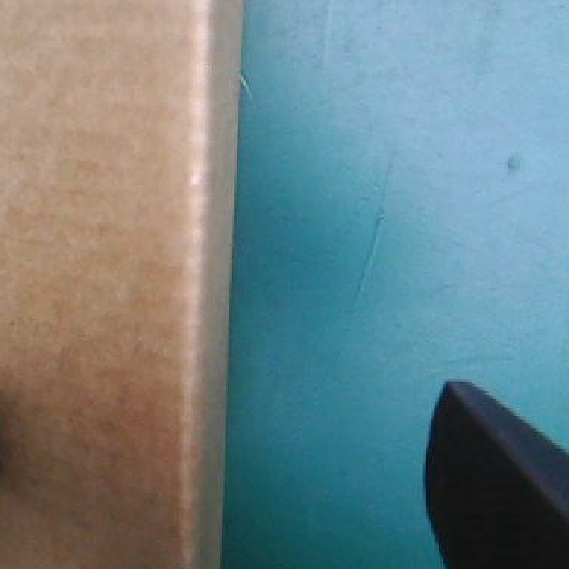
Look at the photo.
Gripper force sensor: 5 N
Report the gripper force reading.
5 N
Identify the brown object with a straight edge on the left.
It looks like a cardboard box.
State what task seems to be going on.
Unclear, possibly handling a cardboard box
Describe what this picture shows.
A brown cardboard-like object fills the left side above a scuffed teal surface, with a dark pointed shape at the lower right.
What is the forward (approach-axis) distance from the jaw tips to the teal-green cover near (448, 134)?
9.5 centimetres
